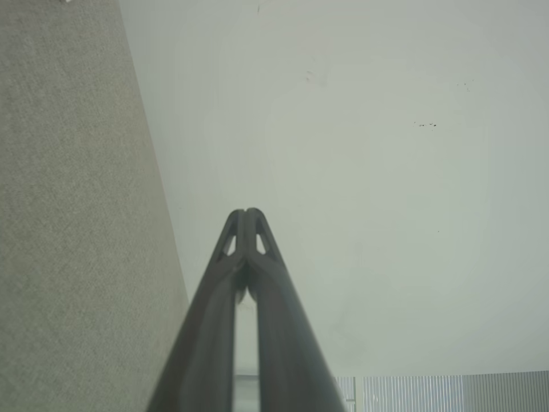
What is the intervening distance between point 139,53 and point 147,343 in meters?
0.472

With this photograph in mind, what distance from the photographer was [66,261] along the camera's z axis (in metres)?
0.190

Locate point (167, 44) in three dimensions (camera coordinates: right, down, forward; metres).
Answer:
(-0.190, -0.285, 0.471)

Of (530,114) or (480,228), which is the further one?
(480,228)

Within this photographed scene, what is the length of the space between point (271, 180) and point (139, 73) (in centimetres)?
34.5

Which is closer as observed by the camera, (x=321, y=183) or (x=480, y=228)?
(x=321, y=183)

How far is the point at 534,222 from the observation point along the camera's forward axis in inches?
30.72

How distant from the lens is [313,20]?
18.56 inches

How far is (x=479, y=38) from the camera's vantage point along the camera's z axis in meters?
0.500

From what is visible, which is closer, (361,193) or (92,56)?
(92,56)

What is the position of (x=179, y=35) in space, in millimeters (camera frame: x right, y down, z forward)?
(-166, -298, 466)

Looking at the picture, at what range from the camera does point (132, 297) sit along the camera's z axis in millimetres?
294

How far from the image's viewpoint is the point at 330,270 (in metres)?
0.855

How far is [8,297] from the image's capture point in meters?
0.144

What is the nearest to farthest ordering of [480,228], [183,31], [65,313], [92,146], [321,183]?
[65,313]
[92,146]
[183,31]
[321,183]
[480,228]

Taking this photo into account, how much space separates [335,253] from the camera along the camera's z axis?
814mm

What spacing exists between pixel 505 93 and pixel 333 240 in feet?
1.624

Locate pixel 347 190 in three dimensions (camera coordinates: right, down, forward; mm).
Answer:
(176, -37, 688)

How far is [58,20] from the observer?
0.590 feet

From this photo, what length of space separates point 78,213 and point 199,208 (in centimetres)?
48.5

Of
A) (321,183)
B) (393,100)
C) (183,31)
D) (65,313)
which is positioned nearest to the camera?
(65,313)

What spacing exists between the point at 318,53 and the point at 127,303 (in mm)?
497

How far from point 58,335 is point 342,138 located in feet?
1.861
